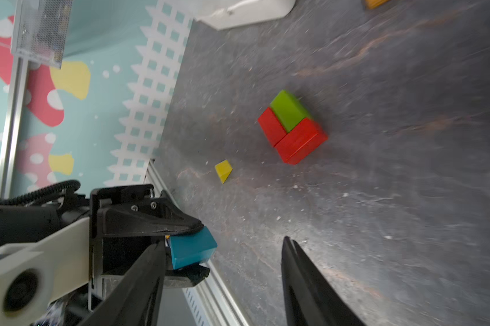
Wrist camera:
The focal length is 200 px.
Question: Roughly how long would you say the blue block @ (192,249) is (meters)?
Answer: 0.032m or so.

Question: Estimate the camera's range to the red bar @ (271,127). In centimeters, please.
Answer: I'd say 30.4cm.

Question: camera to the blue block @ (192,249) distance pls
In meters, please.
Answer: Around 0.136m.

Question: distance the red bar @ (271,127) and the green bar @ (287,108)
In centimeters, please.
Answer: It's about 3.5cm.

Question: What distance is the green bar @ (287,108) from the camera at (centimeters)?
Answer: It's about 28.7cm away.

